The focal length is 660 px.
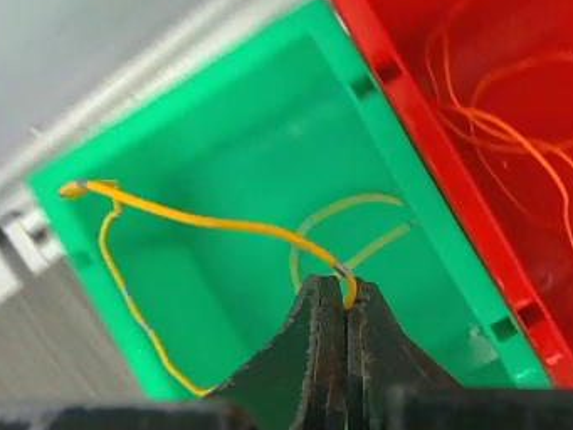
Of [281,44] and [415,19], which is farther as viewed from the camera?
[415,19]

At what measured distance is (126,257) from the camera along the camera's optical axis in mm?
246

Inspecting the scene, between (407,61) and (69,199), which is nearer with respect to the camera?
(69,199)

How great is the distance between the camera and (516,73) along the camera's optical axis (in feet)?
0.875

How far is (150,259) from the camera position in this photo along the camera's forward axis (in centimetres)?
26.2

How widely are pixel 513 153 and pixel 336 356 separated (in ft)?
0.634

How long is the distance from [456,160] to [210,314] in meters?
0.135

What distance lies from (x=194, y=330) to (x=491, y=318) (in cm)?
11.9

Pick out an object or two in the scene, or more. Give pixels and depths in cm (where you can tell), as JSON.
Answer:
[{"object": "yellow wire", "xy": [222, 224]}, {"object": "orange wire", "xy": [560, 175]}, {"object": "green bin", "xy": [212, 157], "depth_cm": 29.7}]

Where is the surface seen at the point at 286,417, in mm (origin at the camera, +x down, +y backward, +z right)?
(23, -76, 0)

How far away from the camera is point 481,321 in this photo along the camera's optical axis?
0.201m

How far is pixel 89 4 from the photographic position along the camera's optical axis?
29.8 centimetres

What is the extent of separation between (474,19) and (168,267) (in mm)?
163

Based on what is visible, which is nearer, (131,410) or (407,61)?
(131,410)

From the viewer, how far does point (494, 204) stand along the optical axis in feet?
0.887

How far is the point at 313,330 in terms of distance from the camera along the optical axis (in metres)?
0.111

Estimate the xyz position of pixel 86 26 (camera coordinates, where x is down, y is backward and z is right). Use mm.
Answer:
(-86, -311, -90)

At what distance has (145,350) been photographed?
22.7 centimetres
